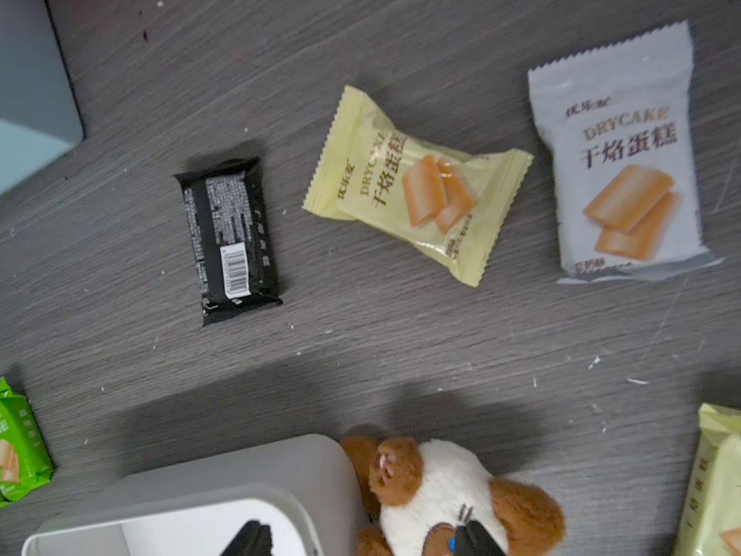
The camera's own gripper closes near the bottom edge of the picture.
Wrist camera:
- Under 80 cm from my fingertips to the green packet located at (1,414)? (Y/N)
- Y
- The plush toy located at (430,488) — left of the gripper or not? (Y/N)
- N
- What is the distance that the fingertips are from the white packet located at (609,96)?
- 16.7 cm
- To aim straight at the black cookie packet located at (221,190), how far up or down in the tool frame should the gripper travel?
- up: 6.0 cm
- Which way to the black cookie packet located at (221,190) from the tool tip, left or right?
- left
